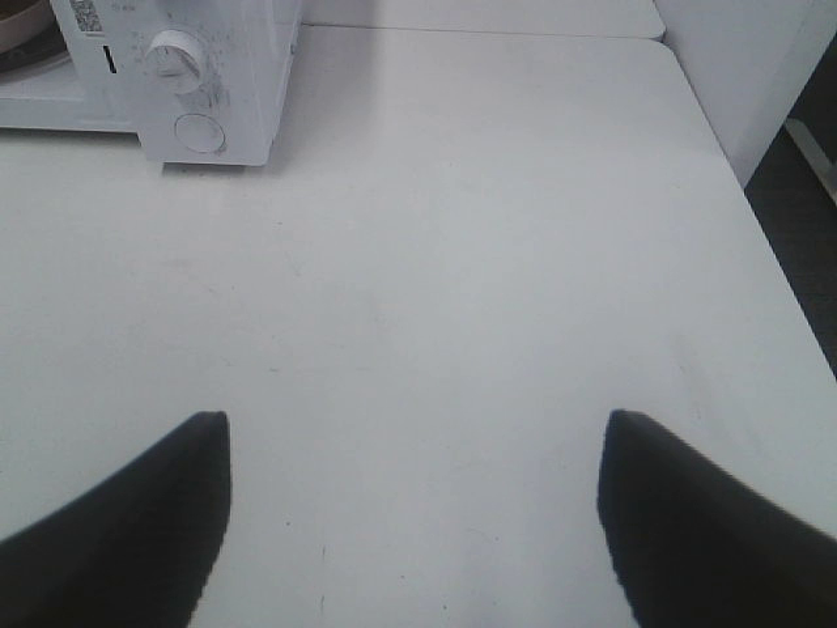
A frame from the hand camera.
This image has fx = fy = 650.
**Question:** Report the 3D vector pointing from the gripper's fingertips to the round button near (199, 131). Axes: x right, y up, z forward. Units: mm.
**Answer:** (-162, 148, 366)

